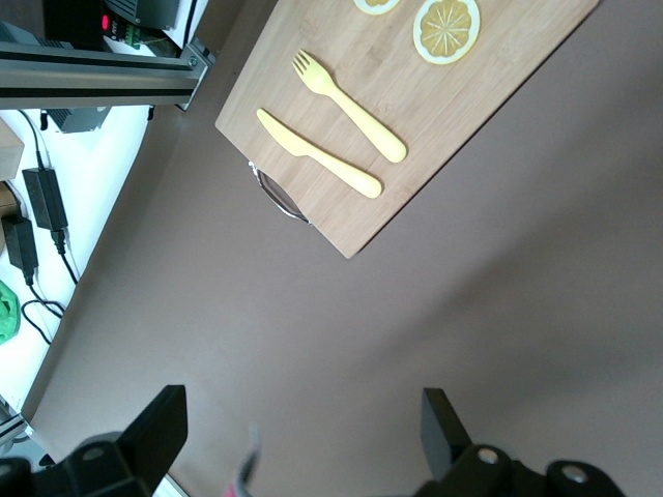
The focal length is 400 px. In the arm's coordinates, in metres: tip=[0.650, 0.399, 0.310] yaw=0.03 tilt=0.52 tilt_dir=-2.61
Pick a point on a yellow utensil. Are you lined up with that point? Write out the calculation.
Yellow utensil: at (314, 75)
Spot straight below the gripper: (451, 214)
Error right in the picture ≈ -0.148 m
Error up in the picture ≈ 0.138 m
Picture right, in the arm's axes = (cos(yaw), sin(yaw)) = (cos(0.03), sin(0.03)) = (1.000, 0.030)
Picture up, in the arm's axes = (-sin(yaw), cos(yaw)) = (-0.030, 1.000)
Move = error right × picture right + error up × picture up = -0.148 × (1.000, 0.030) + 0.138 × (-0.030, 1.000) = (-0.152, 0.134) m
New position = tip + move = (0.650, 0.399) + (-0.152, 0.134) = (0.498, 0.533) m
Distance to move = √((-0.152)² + 0.134²) = 0.203 m
Lined up (within 0.02 m)? 0.203 ≥ 0.02, so no
